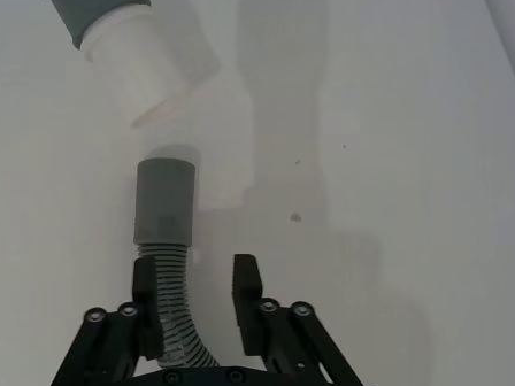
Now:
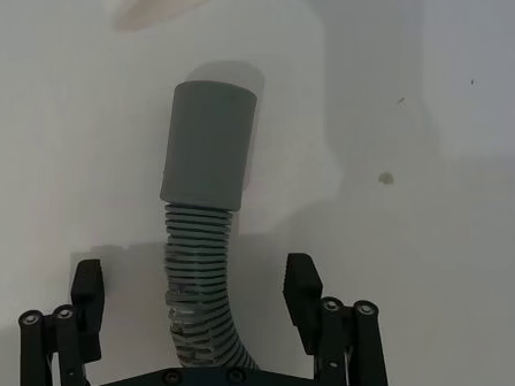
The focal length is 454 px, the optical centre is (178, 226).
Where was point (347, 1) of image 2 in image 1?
[251, 100]
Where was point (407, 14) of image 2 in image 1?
[292, 106]
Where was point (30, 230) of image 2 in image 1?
[32, 278]
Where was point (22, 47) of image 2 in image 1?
[23, 143]
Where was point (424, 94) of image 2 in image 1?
[311, 158]
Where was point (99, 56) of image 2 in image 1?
[81, 146]
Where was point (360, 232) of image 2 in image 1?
[281, 258]
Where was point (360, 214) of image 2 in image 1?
[280, 244]
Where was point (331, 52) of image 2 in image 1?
[245, 133]
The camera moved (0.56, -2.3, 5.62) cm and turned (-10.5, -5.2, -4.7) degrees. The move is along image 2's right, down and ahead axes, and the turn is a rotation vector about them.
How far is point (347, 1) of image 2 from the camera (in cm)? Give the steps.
Same point in image 1: (251, 100)
Lens distortion: small
Without the rotation = (251, 100) rotated by (10.5, 5.2, 4.7) degrees = (316, 10)
Parallax in x = 316 − 347 = -31 px
Pixels from centre = 316 − 178 = 138 px
Depth = (focal length × move right − pixels from centre × move ahead) / parallax = (454 × 0.56 − 138 × 5.62) / (-31) = (254.24 − 775.56) / (-31) = -521.32 / (-31) = 16.8 cm
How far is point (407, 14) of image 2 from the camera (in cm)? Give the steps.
Same point in image 1: (292, 106)
Lens distortion: small
Without the rotation = (292, 106) rotated by (10.5, 5.2, 4.7) degrees = (361, 19)
Parallax in x = 361 − 407 = -46 px
Pixels from centre = 361 − 178 = 183 px
Depth = (focal length × move right − pixels from centre × move ahead) / parallax = (454 × 0.56 − 183 × 5.62) / (-46) = (254.24 − 1028.46) / (-46) = -774.22 / (-46) = 16.8 cm
